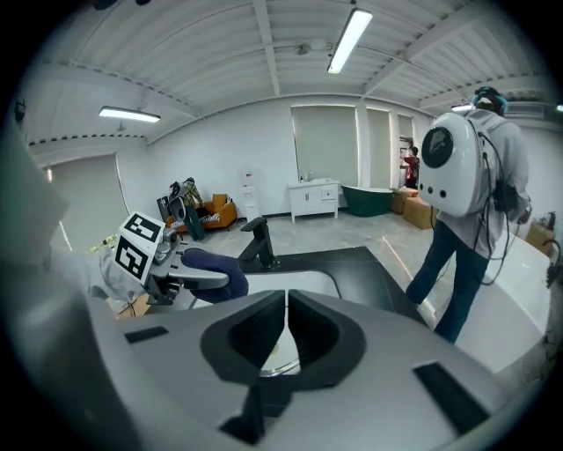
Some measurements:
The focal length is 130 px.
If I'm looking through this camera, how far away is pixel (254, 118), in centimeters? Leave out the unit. 237.2
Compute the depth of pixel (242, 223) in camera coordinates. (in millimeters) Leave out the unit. 3021
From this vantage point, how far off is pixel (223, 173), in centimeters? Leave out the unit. 280.6
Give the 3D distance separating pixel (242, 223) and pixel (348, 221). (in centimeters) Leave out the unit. 233.4
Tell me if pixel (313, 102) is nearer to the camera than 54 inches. nope
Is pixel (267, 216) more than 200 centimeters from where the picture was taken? yep
